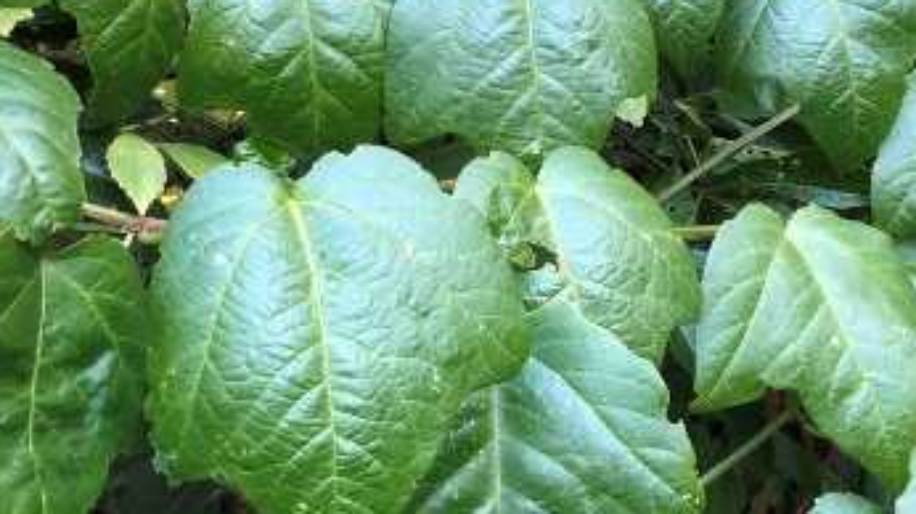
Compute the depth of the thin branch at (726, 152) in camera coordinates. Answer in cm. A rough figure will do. It's about 55 cm away.
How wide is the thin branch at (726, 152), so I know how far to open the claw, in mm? 4 mm or so.
